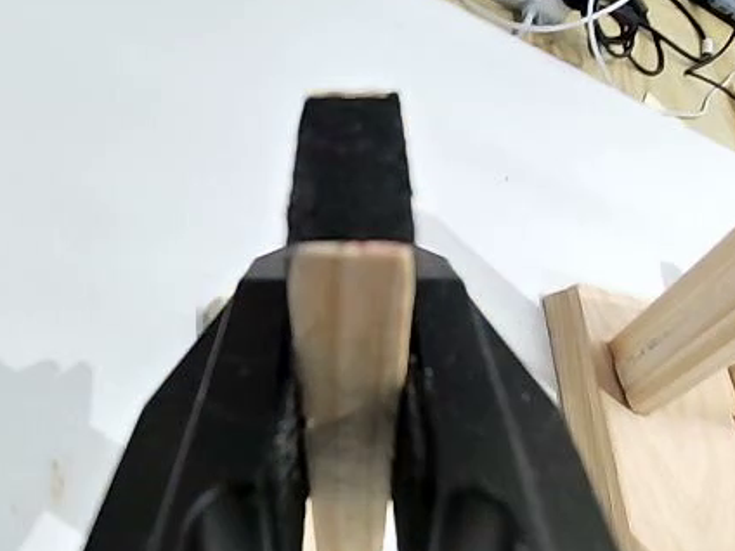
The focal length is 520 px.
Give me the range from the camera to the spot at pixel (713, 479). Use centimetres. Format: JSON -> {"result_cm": 27.8}
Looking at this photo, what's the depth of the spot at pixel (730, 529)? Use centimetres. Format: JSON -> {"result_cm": 26.8}
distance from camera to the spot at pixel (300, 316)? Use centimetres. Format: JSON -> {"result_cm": 6.1}
